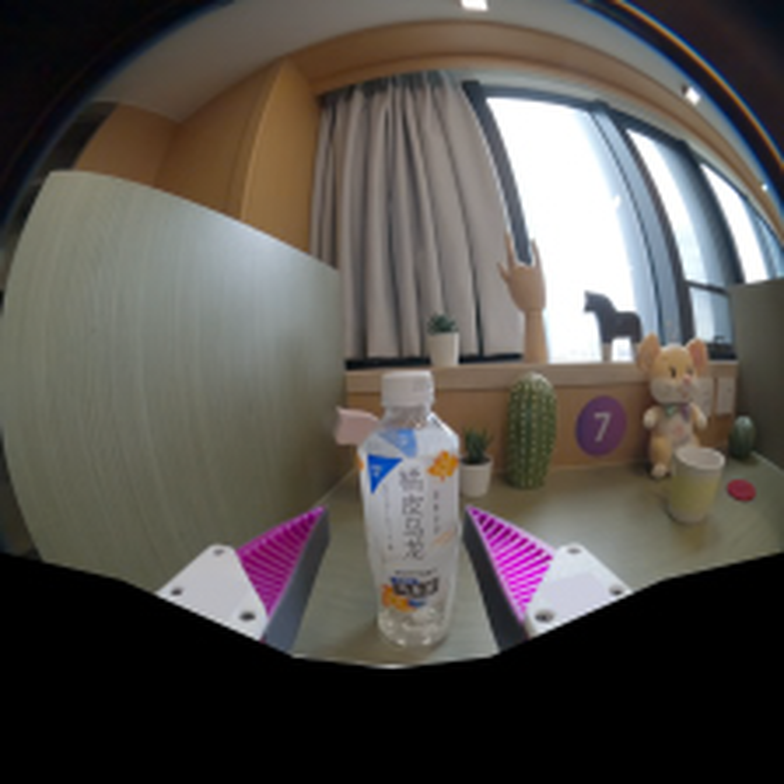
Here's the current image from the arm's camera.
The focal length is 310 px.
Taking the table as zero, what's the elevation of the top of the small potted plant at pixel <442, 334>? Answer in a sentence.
It reaches 29.0 centimetres.
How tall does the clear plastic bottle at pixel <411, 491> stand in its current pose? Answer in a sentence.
It's 21.2 centimetres tall.
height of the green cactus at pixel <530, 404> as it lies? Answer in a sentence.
It's 17.4 centimetres tall.
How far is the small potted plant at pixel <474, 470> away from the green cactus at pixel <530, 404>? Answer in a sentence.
It's about 13.4 centimetres.
